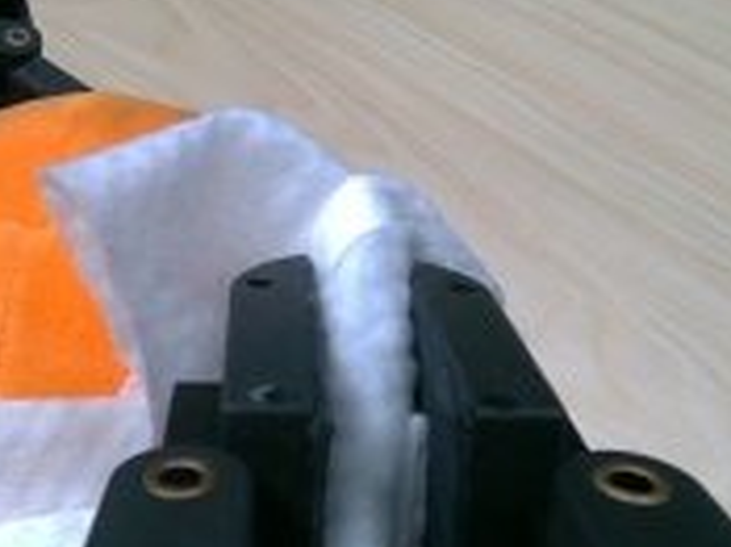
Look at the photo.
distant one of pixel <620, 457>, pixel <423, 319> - Pixel <423, 319>.
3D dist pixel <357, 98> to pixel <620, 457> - 26.0 centimetres.
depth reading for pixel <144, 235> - 10.2 centimetres.
